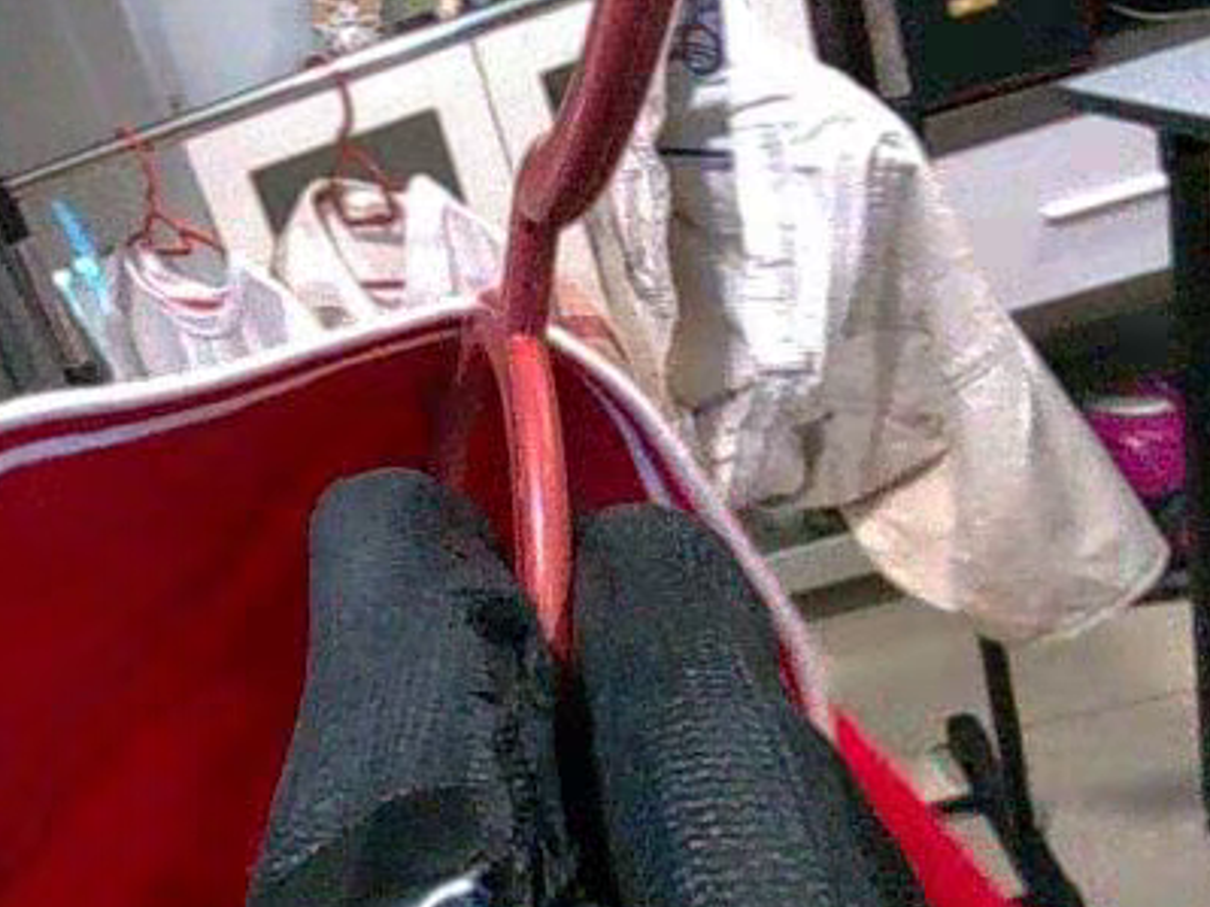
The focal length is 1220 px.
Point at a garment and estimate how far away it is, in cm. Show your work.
Position in the image: (853, 371)
Edges: (685, 100), (1019, 639)
Span in pixels = sqrt((1019 - 685)^2 + (639 - 100)^2) = 634 px
Actual span ≈ 47.4 cm
Depth = focal length * actual span / span in pixels = 1220 * 47.4 / 634 = 91.2 cm
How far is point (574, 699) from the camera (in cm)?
7.6
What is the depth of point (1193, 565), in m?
0.969
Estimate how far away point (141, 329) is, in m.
1.057
